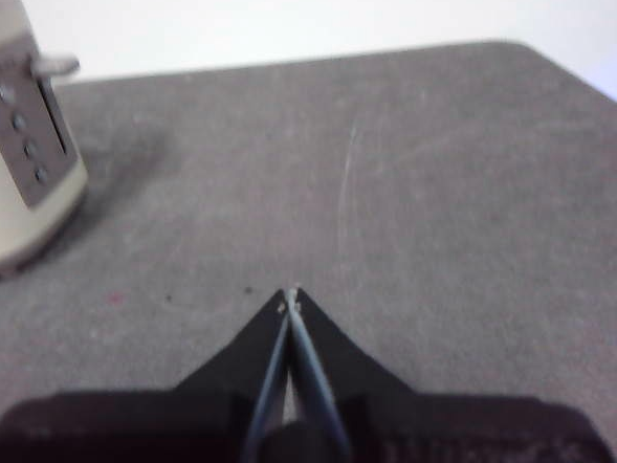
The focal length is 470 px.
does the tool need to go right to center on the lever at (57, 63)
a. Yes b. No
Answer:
b
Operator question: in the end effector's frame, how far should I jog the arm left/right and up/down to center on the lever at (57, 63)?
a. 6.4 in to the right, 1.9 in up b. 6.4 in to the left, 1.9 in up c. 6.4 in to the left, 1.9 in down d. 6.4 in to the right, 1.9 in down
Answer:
b
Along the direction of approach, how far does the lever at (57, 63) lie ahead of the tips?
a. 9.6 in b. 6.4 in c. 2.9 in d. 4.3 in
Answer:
a
